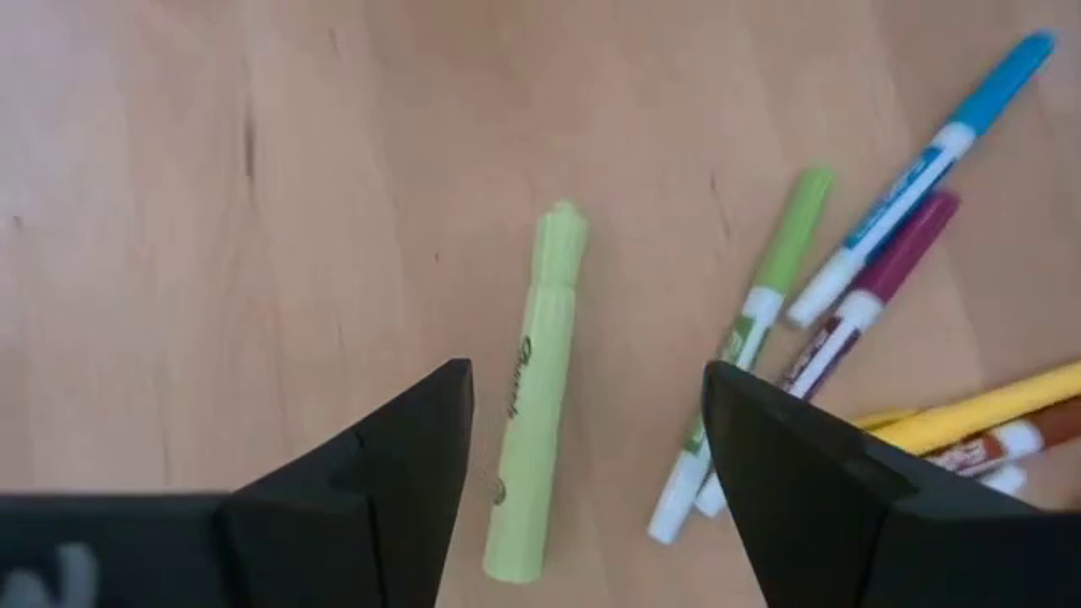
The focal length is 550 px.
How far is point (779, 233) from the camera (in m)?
0.19
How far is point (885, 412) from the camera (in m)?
0.18
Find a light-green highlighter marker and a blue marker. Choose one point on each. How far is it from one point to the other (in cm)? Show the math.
Light-green highlighter marker: pixel (516, 529), depth ≈ 17.0 cm
Blue marker: pixel (982, 108), depth ≈ 18.8 cm
Gap across the image ≈ 21.2 cm
Depth gap = 18.8 − 17.0 = 1.8 cm
Distance = √(gap across the image² + depth gap²) = √(21.2² + 1.8²) = 21.3 cm
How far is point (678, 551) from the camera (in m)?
0.18
